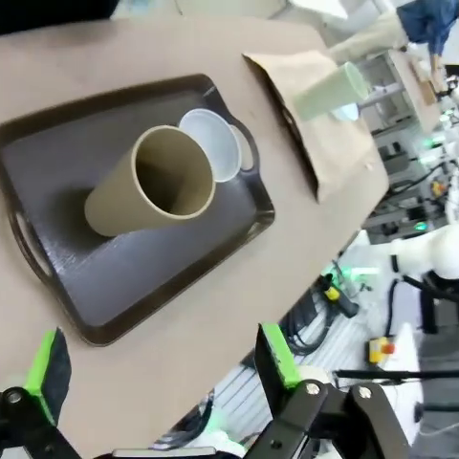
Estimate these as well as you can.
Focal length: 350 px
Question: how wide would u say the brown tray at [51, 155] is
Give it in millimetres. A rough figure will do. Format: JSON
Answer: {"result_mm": 287}

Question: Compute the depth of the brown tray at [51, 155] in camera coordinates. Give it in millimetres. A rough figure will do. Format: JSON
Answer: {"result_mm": 400}

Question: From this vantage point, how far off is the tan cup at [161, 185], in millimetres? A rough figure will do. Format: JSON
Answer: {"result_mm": 381}

